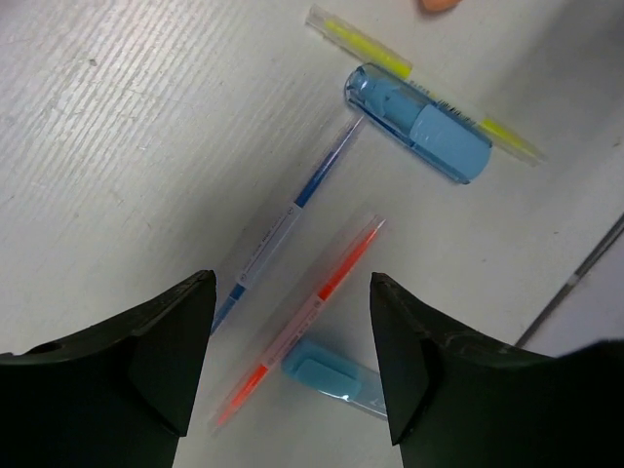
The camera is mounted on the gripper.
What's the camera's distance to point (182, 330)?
4 inches
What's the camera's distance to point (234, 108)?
7 inches
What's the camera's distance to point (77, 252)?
7 inches
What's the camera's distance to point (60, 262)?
7 inches
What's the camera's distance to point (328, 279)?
8 inches
